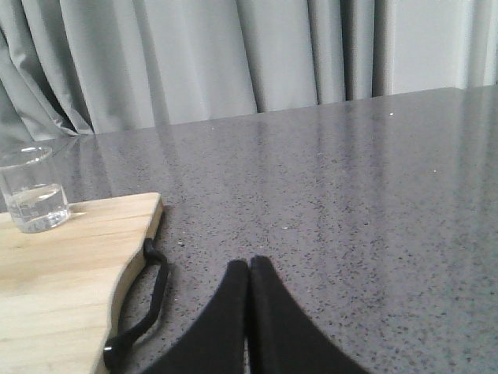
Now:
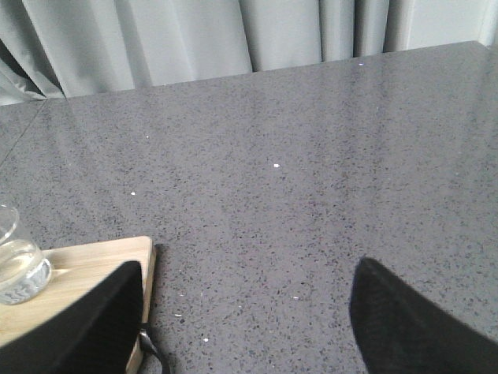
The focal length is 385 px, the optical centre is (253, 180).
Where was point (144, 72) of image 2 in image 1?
[164, 114]
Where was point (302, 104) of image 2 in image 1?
[300, 127]
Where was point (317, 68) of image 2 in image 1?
[315, 109]
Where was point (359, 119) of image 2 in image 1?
[349, 132]
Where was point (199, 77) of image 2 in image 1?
[211, 117]
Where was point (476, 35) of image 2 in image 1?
[453, 82]
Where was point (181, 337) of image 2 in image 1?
[181, 254]
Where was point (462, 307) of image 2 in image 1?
[437, 226]
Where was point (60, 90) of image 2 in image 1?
[91, 127]
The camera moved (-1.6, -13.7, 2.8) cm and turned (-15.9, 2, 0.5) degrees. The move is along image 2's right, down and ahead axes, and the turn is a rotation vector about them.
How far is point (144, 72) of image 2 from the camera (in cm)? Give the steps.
Same point in image 1: (164, 114)
Lens distortion: small
With the camera's turn undone = (164, 114) rotated by (15.9, -2, -0.5) degrees = (139, -5)
Disparity in y = -5 - 72 = -77 px
Pixels from centre = -5 - 180 = -185 px
Depth = (focal length * move down - pixels from centre * move ahead) / disparity = (385 * (-13.7) - (-185) * 2.8) / (-77) = (-5274.5 - (-518)) / (-77) = -4756.5 / (-77) = 61.8 cm
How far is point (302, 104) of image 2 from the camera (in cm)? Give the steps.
Same point in image 1: (300, 127)
Lens distortion: small
With the camera's turn undone = (300, 127) rotated by (15.9, -2, -0.5) degrees = (289, 11)
Disparity in y = 11 - 104 = -93 px
Pixels from centre = 11 - 180 = -169 px
Depth = (focal length * move down - pixels from centre * move ahead) / disparity = (385 * (-13.7) - (-169) * 2.8) / (-93) = (-5274.5 - (-473.2)) / (-93) = -4801.3 / (-93) = 51.6 cm
